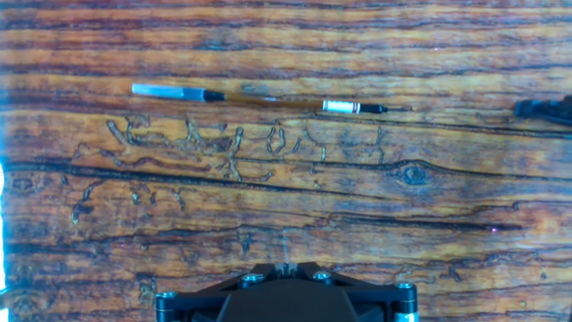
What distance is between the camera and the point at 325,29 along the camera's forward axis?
40.1cm

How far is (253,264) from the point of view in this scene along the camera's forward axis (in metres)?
0.40

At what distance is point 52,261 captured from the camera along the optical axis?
0.41 meters

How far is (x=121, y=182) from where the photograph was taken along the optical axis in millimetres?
405

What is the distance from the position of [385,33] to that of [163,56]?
0.728 feet

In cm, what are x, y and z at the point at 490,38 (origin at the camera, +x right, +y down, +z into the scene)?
(19.7, -12.6, 39.9)

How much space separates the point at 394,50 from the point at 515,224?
0.684ft

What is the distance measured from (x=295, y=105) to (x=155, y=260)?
0.682 ft

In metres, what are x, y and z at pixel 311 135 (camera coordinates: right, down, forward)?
(0.022, -0.031, 0.402)

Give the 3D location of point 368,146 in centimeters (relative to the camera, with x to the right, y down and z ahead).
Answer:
(7.9, -2.0, 40.2)

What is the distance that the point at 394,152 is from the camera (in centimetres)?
40.1

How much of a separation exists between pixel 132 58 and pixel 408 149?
289mm

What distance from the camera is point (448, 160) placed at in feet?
1.31

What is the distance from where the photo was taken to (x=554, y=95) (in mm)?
398

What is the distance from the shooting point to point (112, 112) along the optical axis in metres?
0.41

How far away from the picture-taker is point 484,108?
39.9 cm

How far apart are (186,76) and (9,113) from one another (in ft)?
0.60

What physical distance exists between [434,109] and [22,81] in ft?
1.35
